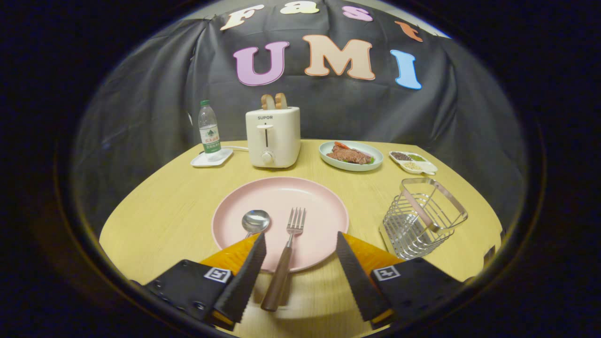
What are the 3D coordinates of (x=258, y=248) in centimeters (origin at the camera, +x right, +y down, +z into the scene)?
(-3.9, 7.2, 11.4)

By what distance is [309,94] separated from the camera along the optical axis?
62.9 cm

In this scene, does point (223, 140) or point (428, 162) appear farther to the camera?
point (223, 140)

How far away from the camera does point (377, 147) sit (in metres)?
0.62

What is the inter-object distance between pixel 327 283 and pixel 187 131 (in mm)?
1020

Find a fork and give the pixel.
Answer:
(288, 249)

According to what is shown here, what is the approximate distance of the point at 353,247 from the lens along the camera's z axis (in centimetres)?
11.1

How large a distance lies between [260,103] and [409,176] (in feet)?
2.38

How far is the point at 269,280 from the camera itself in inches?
5.59

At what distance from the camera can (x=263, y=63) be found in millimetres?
540

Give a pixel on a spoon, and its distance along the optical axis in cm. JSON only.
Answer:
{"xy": [255, 220], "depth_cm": 22.3}

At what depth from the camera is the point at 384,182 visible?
1.177 ft

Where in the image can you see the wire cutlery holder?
[422,218]

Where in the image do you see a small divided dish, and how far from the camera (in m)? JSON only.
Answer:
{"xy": [414, 162], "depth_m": 0.437}

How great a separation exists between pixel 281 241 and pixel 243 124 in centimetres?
72.4

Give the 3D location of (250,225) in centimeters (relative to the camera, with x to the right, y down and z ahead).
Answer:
(-8.0, 8.8, 21.5)

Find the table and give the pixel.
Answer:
(164, 216)

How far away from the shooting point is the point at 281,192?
0.995 ft

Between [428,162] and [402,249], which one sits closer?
[402,249]

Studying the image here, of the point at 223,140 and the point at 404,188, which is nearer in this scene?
the point at 404,188

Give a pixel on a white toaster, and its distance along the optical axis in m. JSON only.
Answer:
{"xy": [273, 137], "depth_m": 0.359}

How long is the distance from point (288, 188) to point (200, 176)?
0.27m

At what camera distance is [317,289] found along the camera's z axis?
0.13 metres
